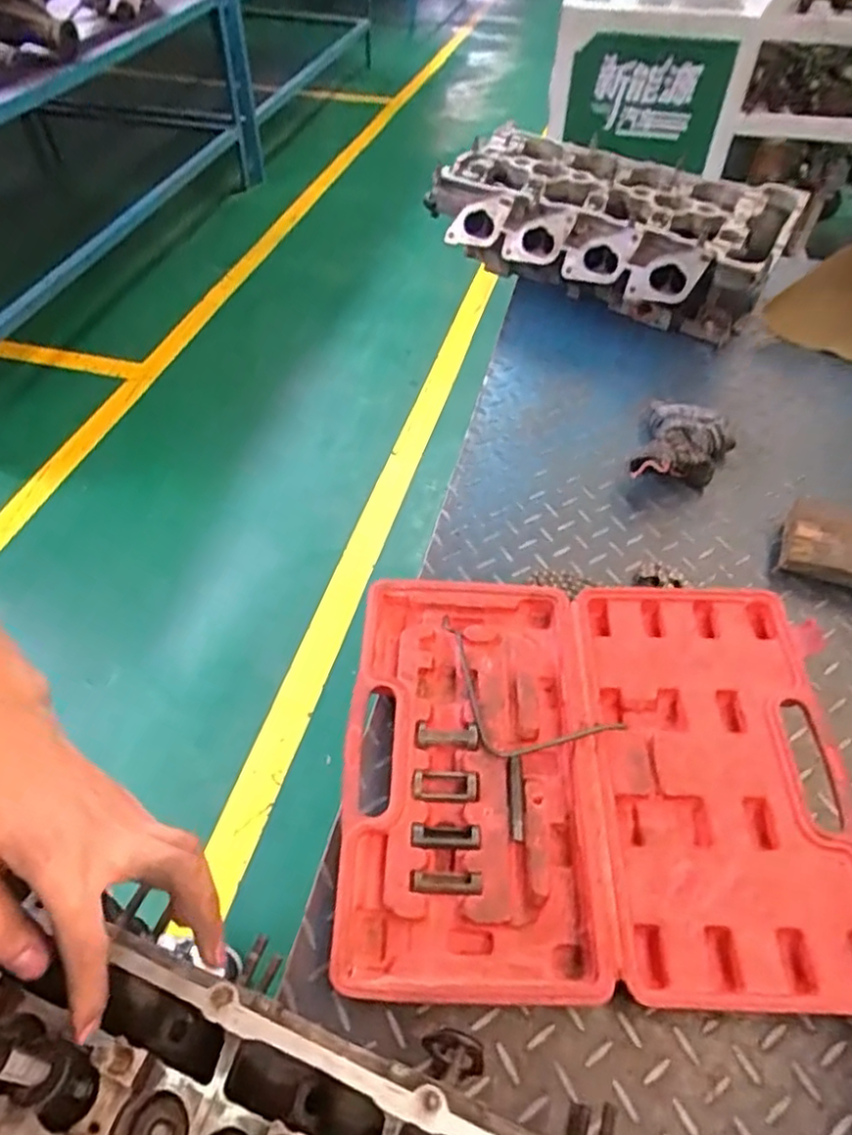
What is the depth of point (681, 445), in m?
0.76
